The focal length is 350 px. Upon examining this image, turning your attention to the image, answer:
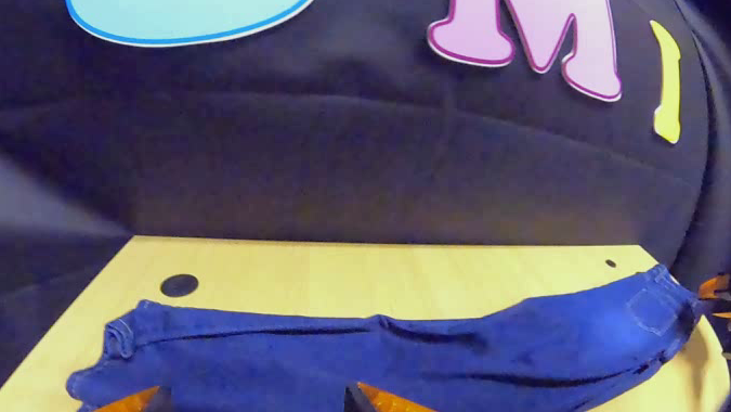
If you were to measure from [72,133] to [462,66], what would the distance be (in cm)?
50.6

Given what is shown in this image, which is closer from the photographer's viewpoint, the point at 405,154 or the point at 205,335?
the point at 205,335

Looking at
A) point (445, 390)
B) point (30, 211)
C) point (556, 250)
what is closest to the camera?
point (445, 390)

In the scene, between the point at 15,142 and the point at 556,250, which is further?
the point at 556,250

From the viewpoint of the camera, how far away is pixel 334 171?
453 millimetres

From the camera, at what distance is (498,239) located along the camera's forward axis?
1.964 ft

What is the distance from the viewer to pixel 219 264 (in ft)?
1.563

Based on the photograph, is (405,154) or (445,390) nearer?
(445,390)

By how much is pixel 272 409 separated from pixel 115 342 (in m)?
0.185

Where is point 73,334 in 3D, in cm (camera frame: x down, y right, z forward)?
(17.6, -34.2, 27.8)

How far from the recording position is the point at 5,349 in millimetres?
299

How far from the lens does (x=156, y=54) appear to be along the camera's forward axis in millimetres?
292

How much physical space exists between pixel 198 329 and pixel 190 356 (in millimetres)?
39

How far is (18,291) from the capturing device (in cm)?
36.2

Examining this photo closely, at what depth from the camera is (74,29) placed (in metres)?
0.238

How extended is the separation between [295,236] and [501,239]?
1.214ft

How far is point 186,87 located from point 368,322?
1.215ft

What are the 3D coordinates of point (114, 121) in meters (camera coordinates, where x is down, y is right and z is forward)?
(-0.132, -0.303, 0.340)

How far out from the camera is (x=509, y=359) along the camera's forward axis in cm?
33.3

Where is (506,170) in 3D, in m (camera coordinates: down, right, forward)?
(-0.060, 0.210, 0.480)

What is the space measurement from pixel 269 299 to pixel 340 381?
6.64 inches

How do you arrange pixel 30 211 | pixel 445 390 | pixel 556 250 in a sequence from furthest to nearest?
pixel 556 250 → pixel 30 211 → pixel 445 390

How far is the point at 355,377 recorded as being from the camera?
303 millimetres
